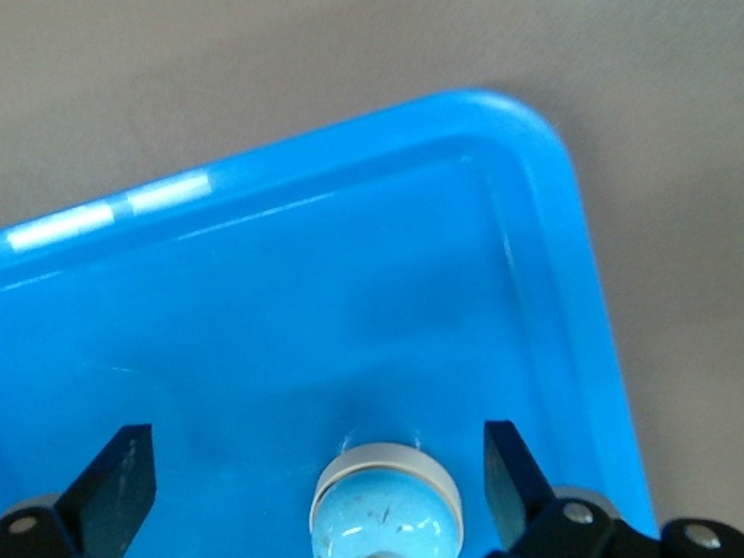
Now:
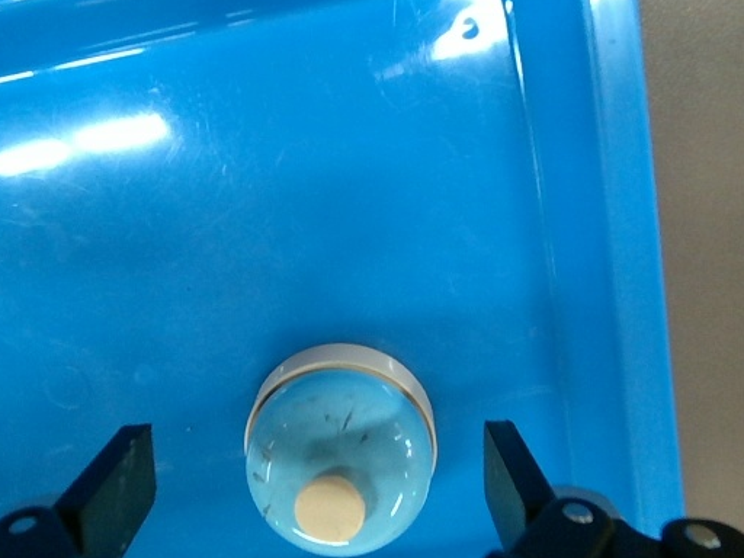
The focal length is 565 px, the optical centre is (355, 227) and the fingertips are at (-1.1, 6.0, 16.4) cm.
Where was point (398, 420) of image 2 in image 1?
[426, 510]
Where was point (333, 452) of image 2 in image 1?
[376, 541]
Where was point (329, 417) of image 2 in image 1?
[371, 513]
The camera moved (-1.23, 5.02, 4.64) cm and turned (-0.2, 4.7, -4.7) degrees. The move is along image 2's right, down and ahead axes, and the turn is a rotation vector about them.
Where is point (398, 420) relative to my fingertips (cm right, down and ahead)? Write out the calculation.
Match in image 1: (426, 510)
Lens distortion: small
Corrected for the turn = (426, 510) rotated by (0.2, -4.7, 4.7) degrees = (356, 509)
Disparity in y = 509 − 420 = 89 px
Pixels from centre = 509 − 227 = 282 px
Depth = (focal length × move down − pixels from centre × move ahead) / disparity = (565 × 5.02 − 282 × 4.64) / 89 = (2836.3 − 1308.48) / 89 = 1527.82 / 89 = 17.2 cm
Right of the camera = (x − centre x) × depth / focal length = (398 − 355) × 17.2 / 565 = 1.3 cm
Down from the camera = (y − centre y) × depth / focal length = (420 − 227) × 17.2 / 565 = 5.9 cm
From the fingertips = (right, down, depth) − fingertips = (1.3, 5.9, 17.2) − (-1.1, 6.0, 16.4) = (2.4, -0.1, 0.8) cm
Between the fingers? maybe
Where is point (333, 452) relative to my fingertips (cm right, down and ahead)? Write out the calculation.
Match in image 1: (376, 541)
Lens distortion: small
Corrected for the turn = (376, 541) rotated by (0.2, -4.7, 4.7) degrees = (304, 538)
Disparity in y = 538 − 452 = 86 px
Pixels from centre = 538 − 227 = 311 px
Depth = (focal length × move down − pixels from centre × move ahead) / disparity = (565 × 5.02 − 311 × 4.64) / 86 = (2836.3 − 1443.04) / 86 = 1393.26 / 86 = 16.2 cm
Right of the camera = (x − centre x) × depth / focal length = (333 − 355) × 16.2 / 565 = -0.6 cm
Down from the camera = (y − centre y) × depth / focal length = (452 − 227) × 16.2 / 565 = 6.5 cm
From the fingertips = (right, down, depth) − fingertips = (-0.6, 6.5, 16.2) − (-1.1, 6.0, 16.4) = (0.5, 0.5, -0.2) cm
Between the fingers? yes
